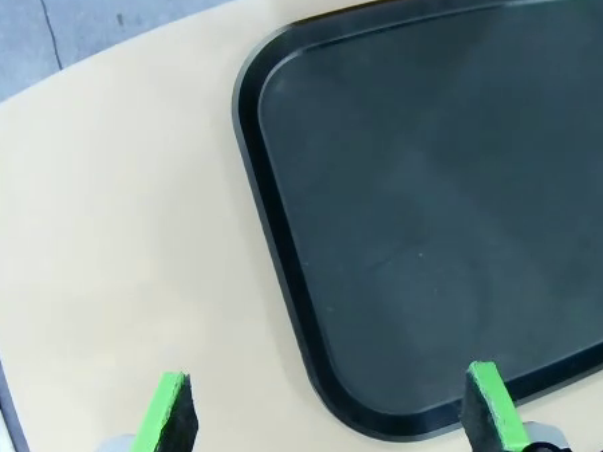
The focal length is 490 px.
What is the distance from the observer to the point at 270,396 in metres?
0.284

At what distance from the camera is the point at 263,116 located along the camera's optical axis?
29.9cm

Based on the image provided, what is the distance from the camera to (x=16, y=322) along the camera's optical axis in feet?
0.986

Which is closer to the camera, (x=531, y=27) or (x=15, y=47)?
(x=531, y=27)

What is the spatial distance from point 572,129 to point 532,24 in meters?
0.080

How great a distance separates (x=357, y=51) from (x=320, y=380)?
20.6cm

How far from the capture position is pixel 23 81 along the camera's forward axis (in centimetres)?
129.6

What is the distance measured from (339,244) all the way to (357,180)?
0.133 feet

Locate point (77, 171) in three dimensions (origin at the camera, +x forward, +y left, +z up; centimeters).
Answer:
(30.9, 15.5, 3.9)

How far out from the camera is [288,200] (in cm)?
29.3

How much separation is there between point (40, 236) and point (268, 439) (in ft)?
0.676

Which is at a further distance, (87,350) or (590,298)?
(87,350)

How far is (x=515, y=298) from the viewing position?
0.907 ft

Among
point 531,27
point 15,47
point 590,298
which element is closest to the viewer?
point 590,298

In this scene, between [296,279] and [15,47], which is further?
[15,47]

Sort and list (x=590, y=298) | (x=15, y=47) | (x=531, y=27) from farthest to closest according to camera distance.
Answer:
(x=15, y=47) → (x=531, y=27) → (x=590, y=298)

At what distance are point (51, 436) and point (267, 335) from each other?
0.178 m

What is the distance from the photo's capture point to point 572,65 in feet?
0.950

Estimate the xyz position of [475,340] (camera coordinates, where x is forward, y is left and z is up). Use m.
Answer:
(0.275, -0.105, -0.069)

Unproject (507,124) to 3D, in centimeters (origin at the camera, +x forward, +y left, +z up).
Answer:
(28.9, -13.2, 6.7)

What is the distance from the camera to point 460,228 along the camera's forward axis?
284 millimetres

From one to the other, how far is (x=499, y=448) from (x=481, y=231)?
0.666 ft

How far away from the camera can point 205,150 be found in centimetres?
30.4
